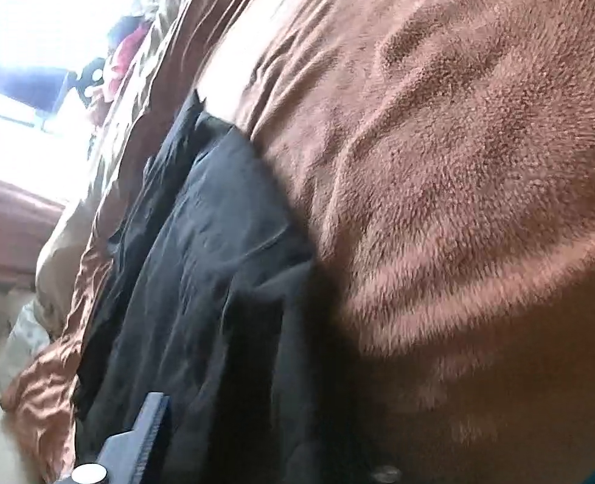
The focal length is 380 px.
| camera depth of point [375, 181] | 0.127 m. |
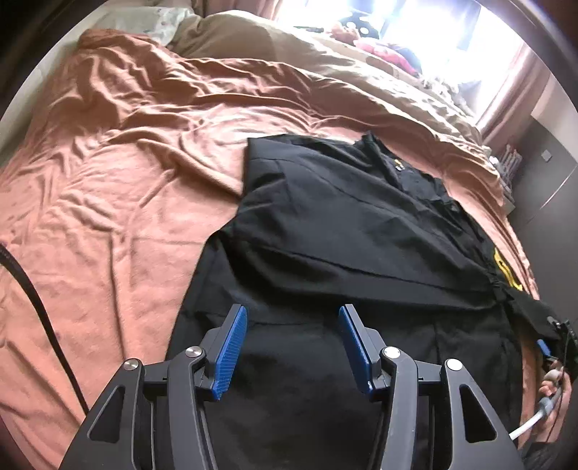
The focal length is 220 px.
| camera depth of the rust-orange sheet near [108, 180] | 0.216 m. |
